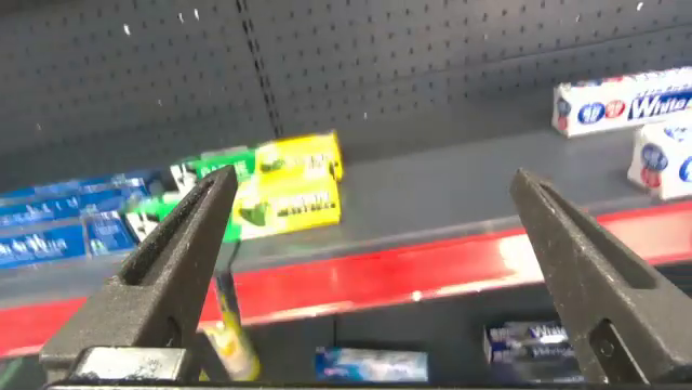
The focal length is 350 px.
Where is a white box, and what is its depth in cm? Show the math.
Position in the image: (628, 101)
Opposite edges: (619, 77), (626, 127)
Span in the image = sqrt((626 - 619)^2 + (127 - 77)^2) = 50 px
Real span ≈ 5.5 cm
Depth = focal length * real span / span in the image = 350 * 5.5 / 50 = 38.5 cm
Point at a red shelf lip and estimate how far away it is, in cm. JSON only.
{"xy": [471, 263], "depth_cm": 27.4}
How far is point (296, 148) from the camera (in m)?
0.378
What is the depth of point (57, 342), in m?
0.066
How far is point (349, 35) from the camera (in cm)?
40.9
